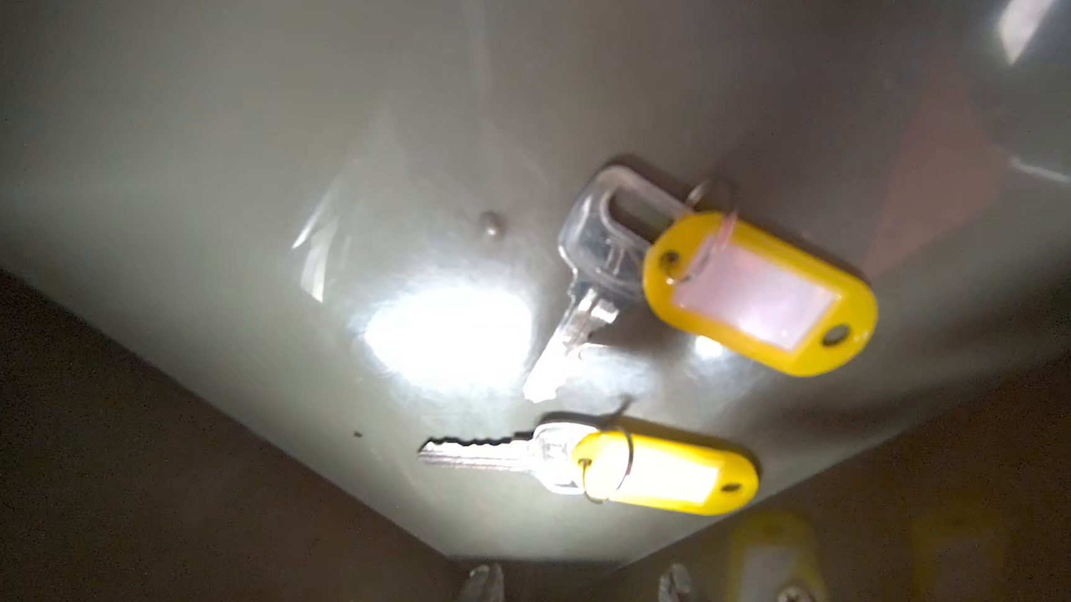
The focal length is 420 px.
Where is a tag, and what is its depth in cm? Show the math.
Pixel: (734, 286)
Opposite edges: (650, 249), (866, 342)
Span in the image = sqrt((866 - 650)**2 + (342 - 249)**2) = 235 px
Physical span ~ 4.8 cm
Distance from the camera = focal length * physical span / span in the image = 420 * 4.8 / 235 = 8.6 cm
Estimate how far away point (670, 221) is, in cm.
7.8
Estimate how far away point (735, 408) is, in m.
0.10
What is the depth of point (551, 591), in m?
0.14
